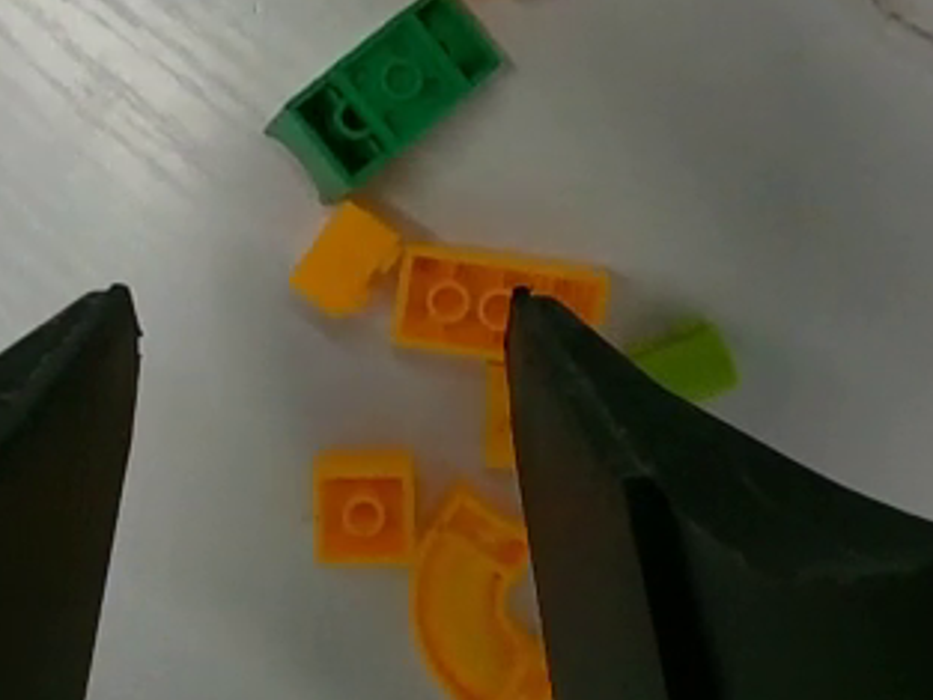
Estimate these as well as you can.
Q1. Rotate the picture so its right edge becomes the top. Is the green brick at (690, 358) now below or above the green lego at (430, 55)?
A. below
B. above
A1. B

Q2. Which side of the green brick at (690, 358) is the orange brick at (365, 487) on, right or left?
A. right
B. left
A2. B

